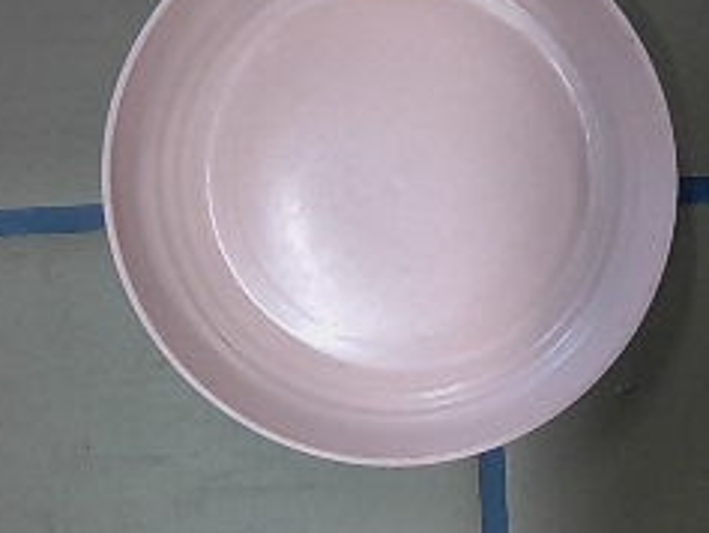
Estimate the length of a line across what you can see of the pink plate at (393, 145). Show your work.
Real size ≈ 20.7 cm
Edges: (106, 178), (674, 178)
Size in the image = 674 - 106 = 568 px
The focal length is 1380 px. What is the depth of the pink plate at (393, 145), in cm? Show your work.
Depth = focal length * real size / size in the image = 1380 * 20.7 / 568 = 50.3 cm
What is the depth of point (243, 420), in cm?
50.7
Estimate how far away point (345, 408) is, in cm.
52.3
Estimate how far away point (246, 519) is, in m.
0.531
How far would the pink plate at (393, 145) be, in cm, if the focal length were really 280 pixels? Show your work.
Depth = focal length * real size / size in the image = 280 * 20.7 / 568 = 10.2 cm
